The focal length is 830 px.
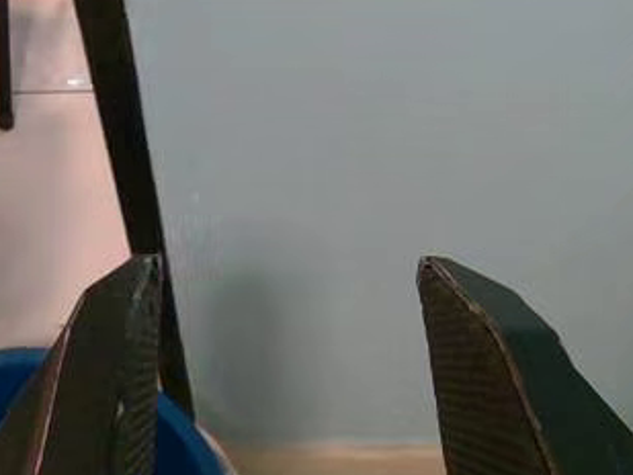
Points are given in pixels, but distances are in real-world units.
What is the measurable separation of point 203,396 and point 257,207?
0.275 m

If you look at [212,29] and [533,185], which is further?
[533,185]

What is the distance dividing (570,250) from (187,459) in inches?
11.64

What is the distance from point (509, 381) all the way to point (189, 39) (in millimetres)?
343

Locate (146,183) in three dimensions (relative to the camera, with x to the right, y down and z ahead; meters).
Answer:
(-0.103, -0.032, 0.488)

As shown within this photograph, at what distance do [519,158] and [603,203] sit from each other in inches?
2.98

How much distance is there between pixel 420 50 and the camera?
1.361ft

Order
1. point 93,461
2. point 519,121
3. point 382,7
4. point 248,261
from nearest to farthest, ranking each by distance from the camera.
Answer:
point 93,461, point 382,7, point 519,121, point 248,261

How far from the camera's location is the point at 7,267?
0.980 m

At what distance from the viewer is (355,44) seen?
40.8cm

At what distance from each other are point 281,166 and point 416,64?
10.5cm

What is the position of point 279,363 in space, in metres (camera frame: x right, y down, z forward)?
(-0.032, 0.103, 0.687)

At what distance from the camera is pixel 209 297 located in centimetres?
59.6

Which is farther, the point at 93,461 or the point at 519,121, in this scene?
the point at 519,121

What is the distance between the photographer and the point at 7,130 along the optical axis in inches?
43.81

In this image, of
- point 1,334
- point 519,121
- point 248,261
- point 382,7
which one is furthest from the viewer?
point 1,334

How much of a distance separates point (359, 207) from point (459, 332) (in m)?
0.421

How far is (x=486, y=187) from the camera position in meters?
0.509

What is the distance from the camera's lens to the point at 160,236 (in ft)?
1.746

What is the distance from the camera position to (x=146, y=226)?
0.522 meters

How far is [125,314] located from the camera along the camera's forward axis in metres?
0.089

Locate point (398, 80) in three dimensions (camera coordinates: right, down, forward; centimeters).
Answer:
(4.2, -8.2, 43.1)

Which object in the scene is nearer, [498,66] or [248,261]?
[498,66]
